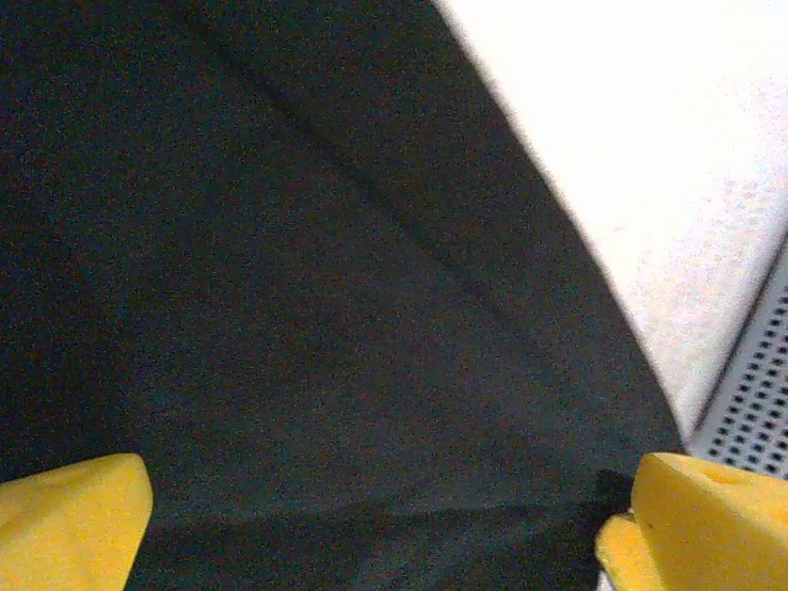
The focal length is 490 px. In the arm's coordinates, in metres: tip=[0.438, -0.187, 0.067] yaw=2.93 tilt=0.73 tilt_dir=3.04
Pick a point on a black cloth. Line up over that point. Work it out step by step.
Black cloth: at (302, 283)
Where the gripper would land: (273, 387)
Error right in the image ~ 0.011 m
Error up in the image ~ 0.027 m
Image right, in the arm's axes = (cos(yaw), sin(yaw)) = (cos(2.93), sin(2.93)) = (-0.978, 0.210)
Image up, in the arm's axes = (-sin(yaw), cos(yaw)) = (-0.210, -0.978)
Move = error right * image right + error up * image up = 0.011 * (-0.978, 0.210) + 0.027 * (-0.210, -0.978) = (-0.016, -0.024) m
Goal = tip + move = (0.438, -0.187) + (-0.016, -0.024) = (0.422, -0.211) m
Distance to move = sqrt((-0.016)**2 + (-0.024)**2) = 0.029 m
Lined up before the move (within 0.02 m)? 0.029 >= 0.02, so no
